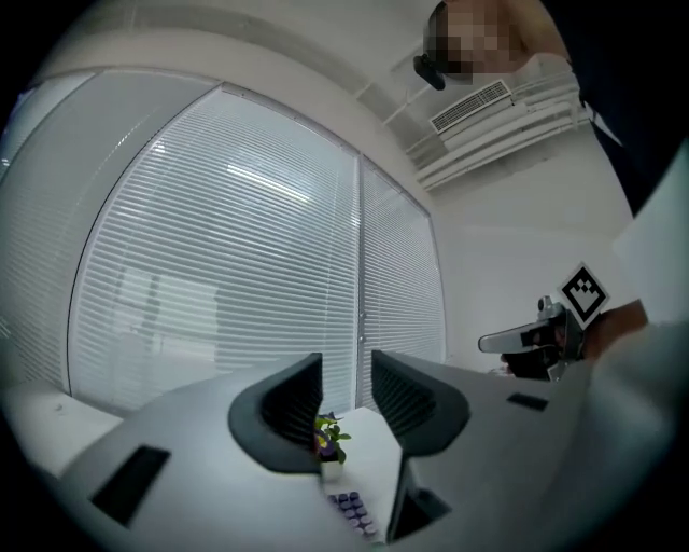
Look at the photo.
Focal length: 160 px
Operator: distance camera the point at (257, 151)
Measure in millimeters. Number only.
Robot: 538
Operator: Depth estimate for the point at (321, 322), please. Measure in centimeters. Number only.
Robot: 59.5
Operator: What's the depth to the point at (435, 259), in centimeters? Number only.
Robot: 143.4
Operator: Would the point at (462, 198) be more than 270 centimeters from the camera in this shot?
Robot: No.
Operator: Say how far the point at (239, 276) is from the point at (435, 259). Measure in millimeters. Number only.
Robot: 1552
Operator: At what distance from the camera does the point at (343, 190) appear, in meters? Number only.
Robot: 0.823
